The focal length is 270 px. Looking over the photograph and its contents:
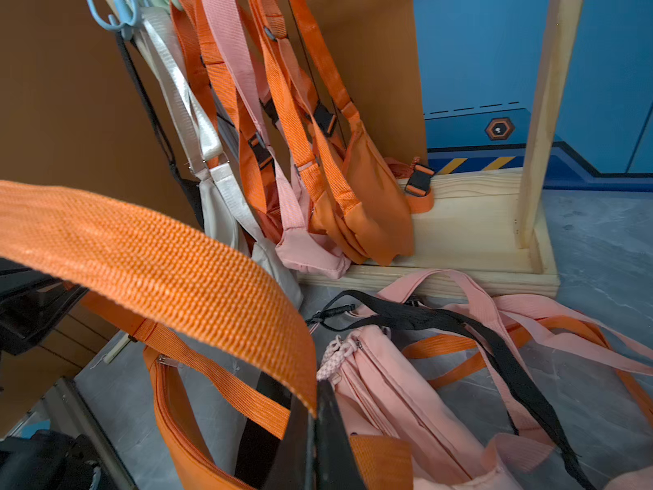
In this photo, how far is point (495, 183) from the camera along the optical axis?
531mm

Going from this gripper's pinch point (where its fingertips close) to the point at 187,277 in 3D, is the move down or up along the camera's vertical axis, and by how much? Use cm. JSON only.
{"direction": "up", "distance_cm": 4.1}

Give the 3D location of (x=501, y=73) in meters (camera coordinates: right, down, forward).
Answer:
(0.296, -0.271, 0.472)

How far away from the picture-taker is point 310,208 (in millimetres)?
385

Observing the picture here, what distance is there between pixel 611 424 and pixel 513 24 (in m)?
0.504

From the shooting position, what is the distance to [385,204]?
529 millimetres

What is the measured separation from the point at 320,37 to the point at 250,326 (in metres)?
0.436

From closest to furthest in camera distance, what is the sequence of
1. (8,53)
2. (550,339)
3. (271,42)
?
(271,42) → (550,339) → (8,53)

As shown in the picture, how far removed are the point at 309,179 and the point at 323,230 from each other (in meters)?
0.077

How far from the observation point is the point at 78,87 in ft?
1.897

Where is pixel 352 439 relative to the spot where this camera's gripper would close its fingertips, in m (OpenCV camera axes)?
(0.017, 0.048, 0.053)

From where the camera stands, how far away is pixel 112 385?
0.563 meters

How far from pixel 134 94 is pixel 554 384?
968mm

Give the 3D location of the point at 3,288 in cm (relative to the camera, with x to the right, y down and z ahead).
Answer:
(-23.7, 3.0, 19.1)

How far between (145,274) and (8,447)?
0.520 metres

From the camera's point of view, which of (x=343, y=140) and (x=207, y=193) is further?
(x=343, y=140)

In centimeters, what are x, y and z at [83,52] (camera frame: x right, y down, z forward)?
(-53.9, -39.7, 57.4)

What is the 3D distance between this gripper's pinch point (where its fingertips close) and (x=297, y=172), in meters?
0.306

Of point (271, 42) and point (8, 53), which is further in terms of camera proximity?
point (8, 53)

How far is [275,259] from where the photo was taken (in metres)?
0.431

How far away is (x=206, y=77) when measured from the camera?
410 millimetres

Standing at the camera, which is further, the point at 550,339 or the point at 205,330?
the point at 550,339

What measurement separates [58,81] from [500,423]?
95.6 cm

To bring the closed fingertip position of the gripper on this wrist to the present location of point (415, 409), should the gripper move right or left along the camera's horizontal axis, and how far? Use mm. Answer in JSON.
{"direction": "right", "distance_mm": 100}

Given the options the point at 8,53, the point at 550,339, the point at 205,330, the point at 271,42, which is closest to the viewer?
the point at 205,330

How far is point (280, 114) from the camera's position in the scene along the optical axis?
13.00 inches

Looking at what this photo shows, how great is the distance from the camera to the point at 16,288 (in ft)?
0.642
